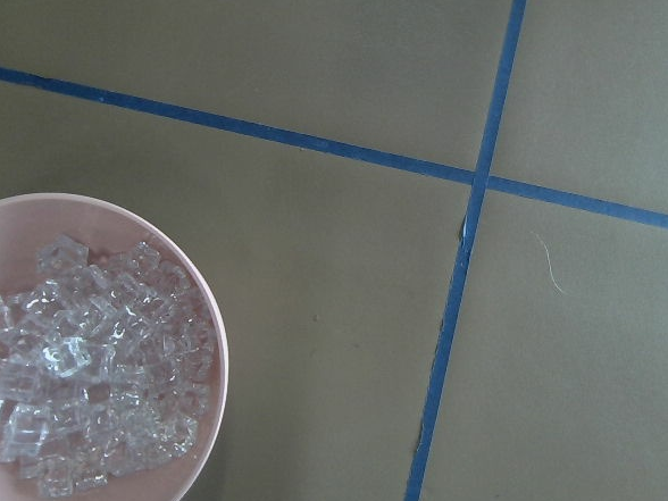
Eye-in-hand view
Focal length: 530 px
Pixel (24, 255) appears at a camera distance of 13.7 inches.
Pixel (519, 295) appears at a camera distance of 15.2 inches.
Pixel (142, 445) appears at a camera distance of 13.6 inches.
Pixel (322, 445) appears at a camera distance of 15.1 inches.
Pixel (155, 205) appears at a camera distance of 15.5 inches.
